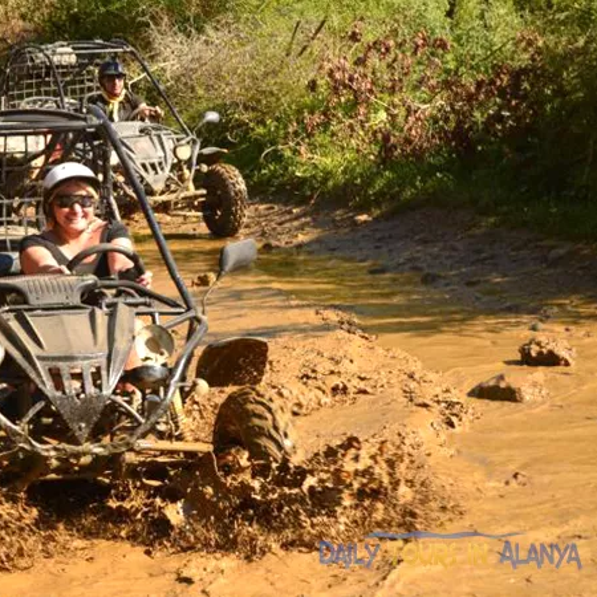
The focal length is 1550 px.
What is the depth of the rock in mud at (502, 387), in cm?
757.0
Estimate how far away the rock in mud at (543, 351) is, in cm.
807.8
